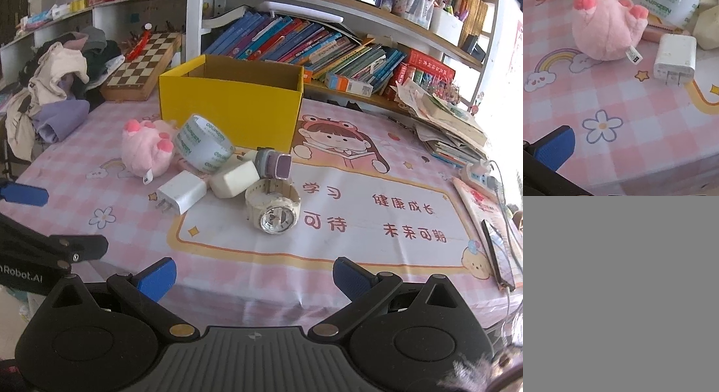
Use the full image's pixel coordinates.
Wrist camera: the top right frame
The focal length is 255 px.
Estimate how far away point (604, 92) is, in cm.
27.1
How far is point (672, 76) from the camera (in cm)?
27.6
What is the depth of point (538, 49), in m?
0.318
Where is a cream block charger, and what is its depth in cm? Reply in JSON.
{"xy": [714, 26], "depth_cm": 28.9}
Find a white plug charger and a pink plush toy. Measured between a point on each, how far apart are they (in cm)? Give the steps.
White plug charger: at (675, 59), depth ≈ 27.0 cm
Pink plush toy: at (607, 28), depth ≈ 25.7 cm
Gap in the image plane ≈ 7.8 cm
Depth gap = 27.0 - 25.7 = 1.3 cm
Distance = √(gap in the image plane² + depth gap²) = √(7.8² + 1.3²) = 7.9 cm
